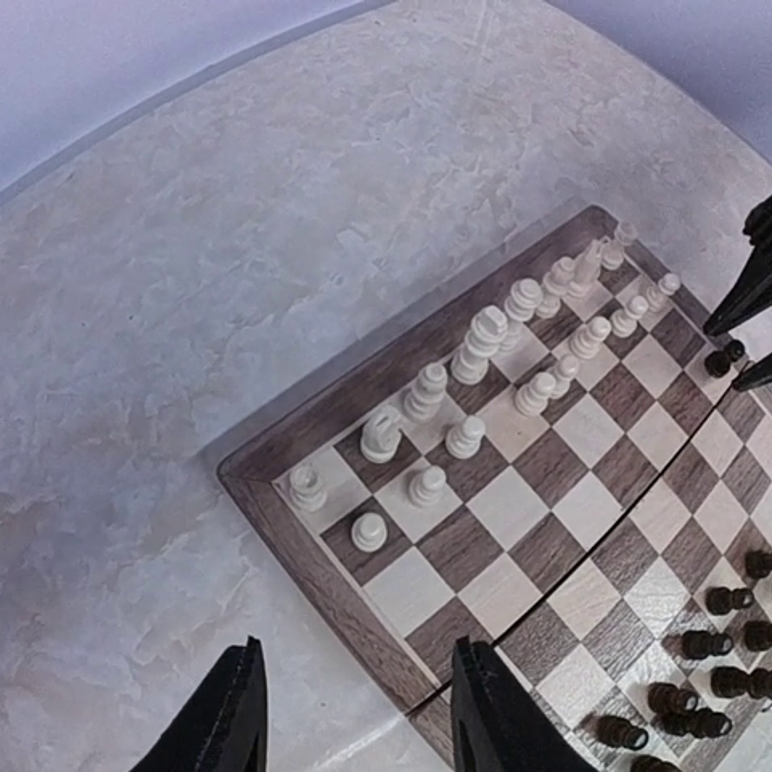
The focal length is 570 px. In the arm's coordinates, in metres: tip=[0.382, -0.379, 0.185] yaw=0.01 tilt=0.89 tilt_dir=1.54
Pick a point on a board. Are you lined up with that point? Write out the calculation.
Board: pixel (576, 542)
Spot straight below the gripper: (341, 649)
Error right in the image ≈ 0.112 m
Error up in the image ≈ 0.042 m
Image right, in the arm's axes = (cos(yaw), sin(yaw)) = (cos(0.01), sin(0.01)) = (1.000, 0.010)
Image up, in the arm's axes = (-sin(yaw), cos(yaw)) = (-0.010, 1.000)
Move = error right * image right + error up * image up = 0.112 * (1.000, 0.010) + 0.042 * (-0.010, 1.000) = (0.112, 0.043) m
Goal = tip + move = (0.382, -0.379) + (0.112, 0.043) = (0.494, -0.336) m
Distance to move = sqrt(0.112^2 + 0.043^2) = 0.120 m
Lined up (within 0.02 m)? 0.120 >= 0.02, so no
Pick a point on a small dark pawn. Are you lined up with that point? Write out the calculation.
Small dark pawn: pixel (700, 644)
Spot straight below the gripper: (341, 649)
Error right in the image ≈ 0.173 m
Error up in the image ≈ -0.017 m
Image right, in the arm's axes = (cos(yaw), sin(yaw)) = (cos(0.01), sin(0.01)) = (1.000, 0.010)
Image up, in the arm's axes = (-sin(yaw), cos(yaw)) = (-0.010, 1.000)
Move = error right * image right + error up * image up = 0.173 * (1.000, 0.010) + (-0.017) * (-0.010, 1.000) = (0.173, -0.015) m
Goal = tip + move = (0.382, -0.379) + (0.173, -0.015) = (0.555, -0.394) m
Distance to move = sqrt(0.173^2 + (-0.015)^2) = 0.174 m
Lined up (within 0.02 m)? 0.174 >= 0.02, so no
